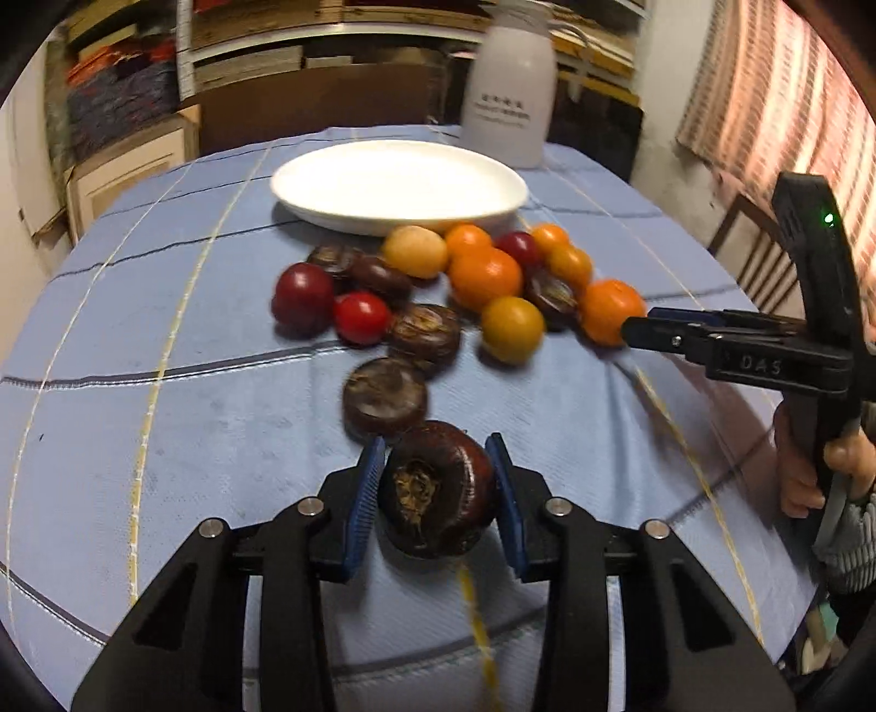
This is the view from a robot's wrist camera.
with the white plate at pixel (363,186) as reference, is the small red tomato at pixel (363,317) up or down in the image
Down

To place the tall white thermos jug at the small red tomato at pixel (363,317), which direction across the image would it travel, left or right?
Left

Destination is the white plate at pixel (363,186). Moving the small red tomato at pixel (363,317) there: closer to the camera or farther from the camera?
Farther

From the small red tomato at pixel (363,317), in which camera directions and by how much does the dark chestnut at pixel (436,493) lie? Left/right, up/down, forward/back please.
Right 0.039 m / down 0.062 m / back 0.084 m

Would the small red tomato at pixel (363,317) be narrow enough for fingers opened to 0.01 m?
No

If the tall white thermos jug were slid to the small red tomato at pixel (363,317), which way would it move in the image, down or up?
Down

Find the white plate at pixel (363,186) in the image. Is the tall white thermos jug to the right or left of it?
Right

